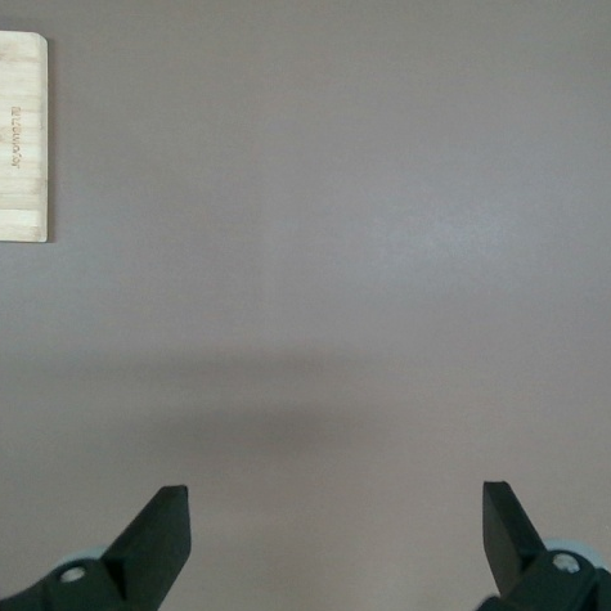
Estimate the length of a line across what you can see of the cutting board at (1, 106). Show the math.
Actual size ≈ 23.5 cm
Endpoints: (1, 32), (1, 239)
Size in the image = 239 − 32 = 207 px
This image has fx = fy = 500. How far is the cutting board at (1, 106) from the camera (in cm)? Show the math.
Distance = focal length × actual size / size in the image = 500 × 23.5 / 207 = 56.8 cm
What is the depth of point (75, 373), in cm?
60.7
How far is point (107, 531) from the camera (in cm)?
62.1
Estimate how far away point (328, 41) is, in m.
0.588
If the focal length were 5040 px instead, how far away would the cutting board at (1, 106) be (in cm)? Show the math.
Distance = focal length × actual size / size in the image = 5040 × 23.5 / 207 = 572.2 cm
